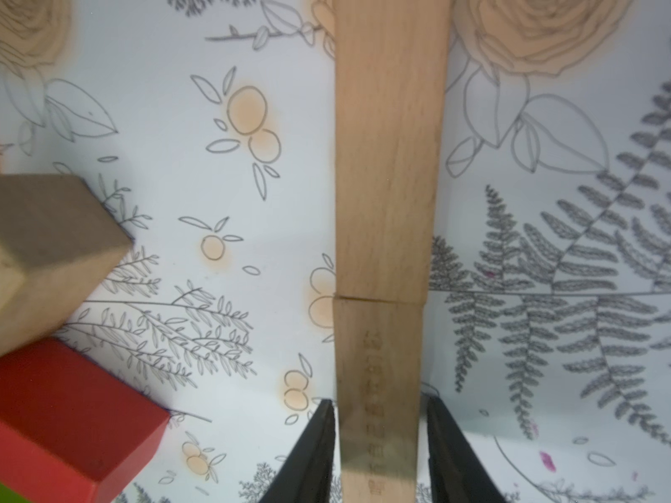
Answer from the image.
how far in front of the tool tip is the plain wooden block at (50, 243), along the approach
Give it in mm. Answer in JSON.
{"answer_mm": 8}
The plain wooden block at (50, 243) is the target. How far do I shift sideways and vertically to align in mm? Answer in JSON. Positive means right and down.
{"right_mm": -92, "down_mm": -55}
